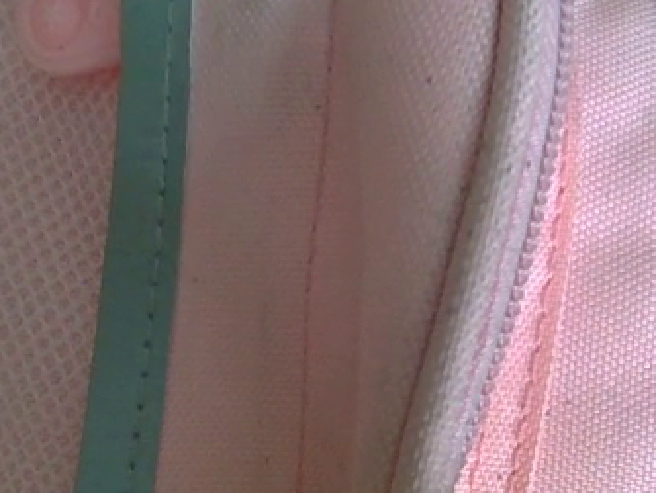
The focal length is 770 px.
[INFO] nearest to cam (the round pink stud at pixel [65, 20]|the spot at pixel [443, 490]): The spot at pixel [443, 490].
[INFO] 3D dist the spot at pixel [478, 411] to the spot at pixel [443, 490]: 0.9 cm.
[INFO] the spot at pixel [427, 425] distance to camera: 7.3 cm.
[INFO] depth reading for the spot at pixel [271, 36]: 10.3 cm.
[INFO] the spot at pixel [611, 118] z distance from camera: 9.9 cm.
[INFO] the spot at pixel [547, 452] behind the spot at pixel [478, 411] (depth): 2.0 cm.
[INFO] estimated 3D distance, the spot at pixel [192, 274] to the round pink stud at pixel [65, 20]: 3.7 cm.
